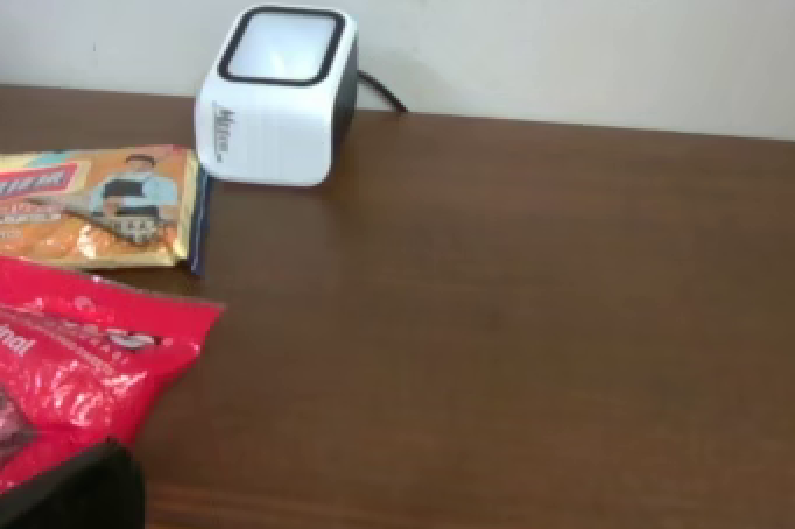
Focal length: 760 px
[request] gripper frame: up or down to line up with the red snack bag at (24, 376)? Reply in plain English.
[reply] For pointing at the red snack bag at (24, 376), the required vertical shift in gripper coordinates is down.
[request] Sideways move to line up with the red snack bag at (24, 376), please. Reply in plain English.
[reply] The sideways correction needed to align the end effector with the red snack bag is 17.8 centimetres left.
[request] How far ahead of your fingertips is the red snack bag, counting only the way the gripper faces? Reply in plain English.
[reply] The forward offset of the red snack bag from the gripper's fingertips along the gripper's pointing direction is 15.4 centimetres.
